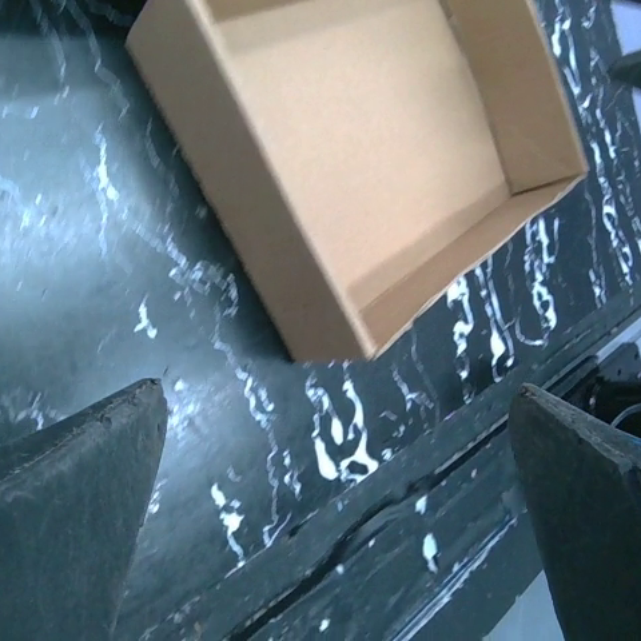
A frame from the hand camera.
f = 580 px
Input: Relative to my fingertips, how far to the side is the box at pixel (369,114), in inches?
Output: Right by 0.7 in
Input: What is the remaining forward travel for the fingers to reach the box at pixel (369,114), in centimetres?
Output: 25.6 cm
